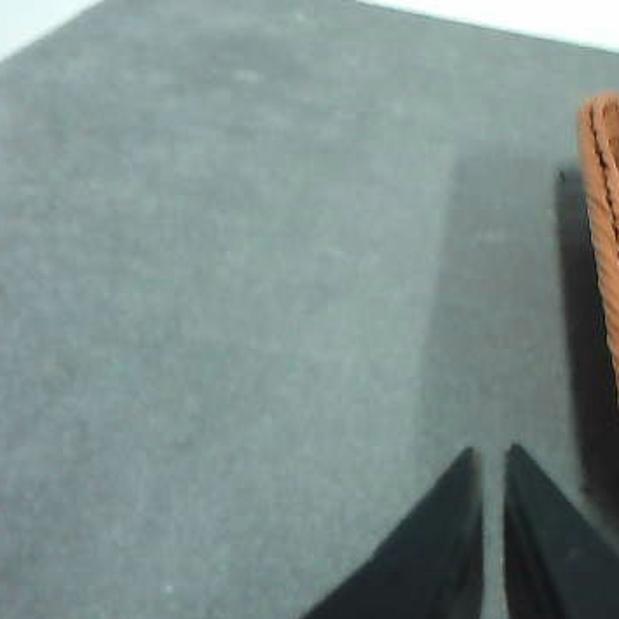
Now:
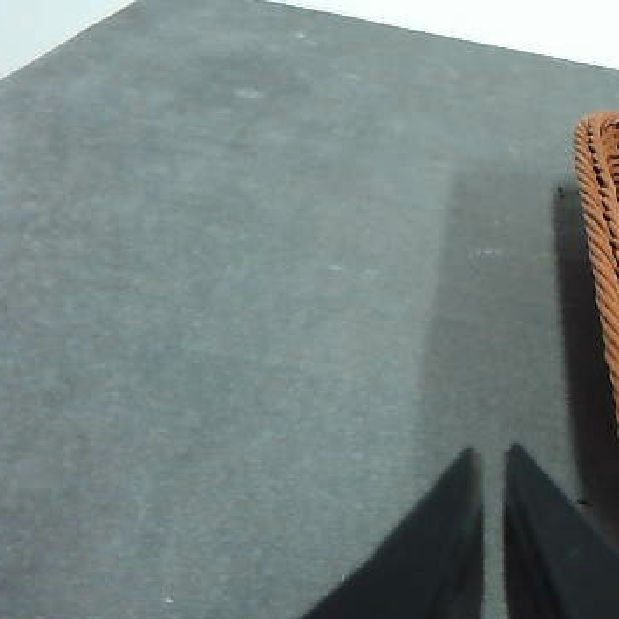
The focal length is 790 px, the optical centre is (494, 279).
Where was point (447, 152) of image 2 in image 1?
[448, 136]
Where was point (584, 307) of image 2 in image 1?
[587, 293]
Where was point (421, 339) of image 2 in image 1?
[422, 325]
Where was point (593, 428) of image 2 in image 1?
[596, 414]
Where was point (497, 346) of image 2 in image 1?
[499, 332]
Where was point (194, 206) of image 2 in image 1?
[193, 191]
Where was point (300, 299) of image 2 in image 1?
[300, 284]
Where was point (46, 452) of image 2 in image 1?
[45, 440]
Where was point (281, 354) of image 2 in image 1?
[281, 341]
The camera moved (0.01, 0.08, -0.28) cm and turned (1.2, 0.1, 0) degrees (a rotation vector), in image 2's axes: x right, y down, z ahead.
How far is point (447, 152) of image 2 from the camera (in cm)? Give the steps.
Match in image 1: (448, 136)
Lens distortion: small
Without the rotation = (448, 136) rotated by (-1.2, -0.1, 0) degrees = (447, 153)
Shift in y = 153 - 152 = 1 px, too small to triangulate
Estimated depth: about 48.9 cm
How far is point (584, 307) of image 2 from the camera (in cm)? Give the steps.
Match in image 1: (587, 293)
Lens distortion: small
Without the rotation = (587, 293) rotated by (-1.2, -0.1, 0) degrees = (586, 310)
Shift in y = 310 - 307 = 3 px, too small to triangulate
Estimated depth: about 37.2 cm
